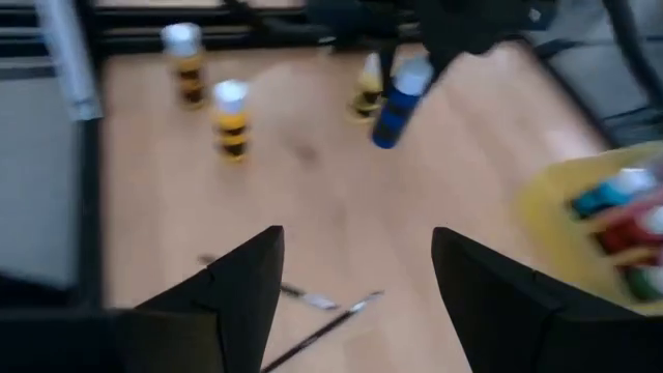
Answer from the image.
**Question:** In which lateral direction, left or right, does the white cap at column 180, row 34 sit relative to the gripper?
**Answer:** Left.

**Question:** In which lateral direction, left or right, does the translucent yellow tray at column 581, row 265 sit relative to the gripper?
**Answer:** Right.

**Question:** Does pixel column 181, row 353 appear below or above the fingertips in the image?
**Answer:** Below.

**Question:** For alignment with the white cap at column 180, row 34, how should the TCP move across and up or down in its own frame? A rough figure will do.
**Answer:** 16 centimetres left; 8 centimetres up.

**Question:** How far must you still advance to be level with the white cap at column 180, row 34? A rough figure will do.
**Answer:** About 28 centimetres.

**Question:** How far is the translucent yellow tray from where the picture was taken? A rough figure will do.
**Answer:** About 37 centimetres.

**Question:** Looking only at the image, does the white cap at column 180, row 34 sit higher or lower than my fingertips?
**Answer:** Higher.

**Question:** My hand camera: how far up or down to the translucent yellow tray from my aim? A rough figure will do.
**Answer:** 16 centimetres down.

